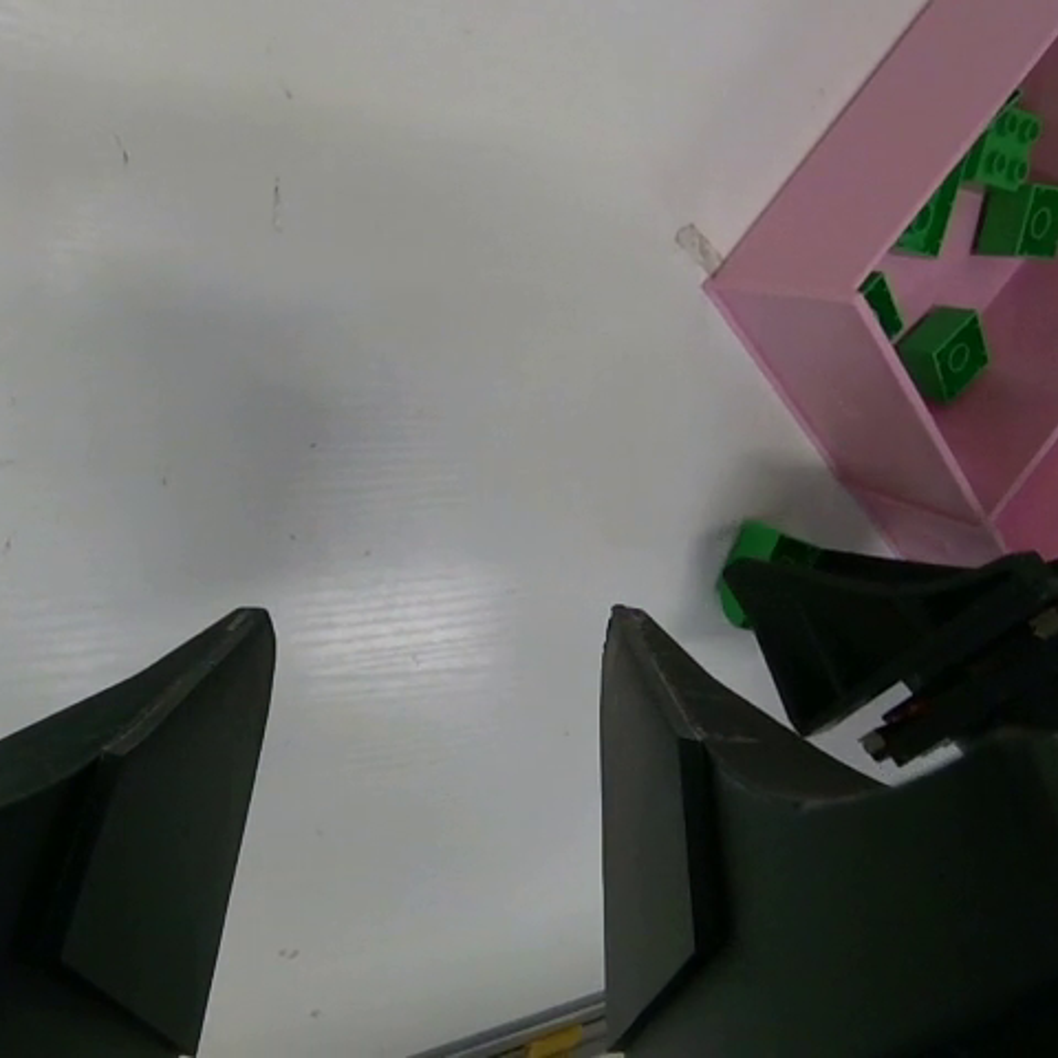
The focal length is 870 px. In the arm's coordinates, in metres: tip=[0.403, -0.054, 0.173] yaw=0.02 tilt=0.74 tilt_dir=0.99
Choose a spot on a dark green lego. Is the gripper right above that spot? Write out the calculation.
Dark green lego: pixel (942, 351)
Spot straight below the gripper: (205, 462)
Gap right in the picture: about 0.334 m
Gap up in the picture: about 0.027 m
Picture right, in the arm's axes = (cos(yaw), sin(yaw)) = (cos(0.02), sin(0.02)) = (1.000, 0.020)
Picture up, in the arm's axes = (-sin(yaw), cos(yaw)) = (-0.020, 1.000)
Move = gap right * picture right + gap up * picture up = 0.334 * (1.000, 0.020) + 0.027 * (-0.020, 1.000) = (0.333, 0.034) m
New position = tip + move = (0.403, -0.054) + (0.333, 0.034) = (0.736, -0.020) m
Distance to move = sqrt(0.333^2 + 0.034^2) = 0.335 m
Lined up (within 0.02 m)? 0.335 >= 0.02, so no
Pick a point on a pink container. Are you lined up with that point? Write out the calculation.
Pink container: pixel (1017, 468)
Spot straight below the gripper: (205, 462)
Gap right in the picture: about 0.334 m
Gap up in the picture: about -0.020 m
Picture right, in the arm's axes = (cos(yaw), sin(yaw)) = (cos(0.02), sin(0.02)) = (1.000, 0.020)
Picture up, in the arm's axes = (-sin(yaw), cos(yaw)) = (-0.020, 1.000)
Move = gap right * picture right + gap up * picture up = 0.334 * (1.000, 0.020) + (-0.020) * (-0.020, 1.000) = (0.334, -0.013) m
New position = tip + move = (0.403, -0.054) + (0.334, -0.013) = (0.737, -0.067) m
Distance to move = sqrt(0.334^2 + (-0.013)^2) = 0.334 m
Lined up (within 0.02 m)? 0.334 >= 0.02, so no
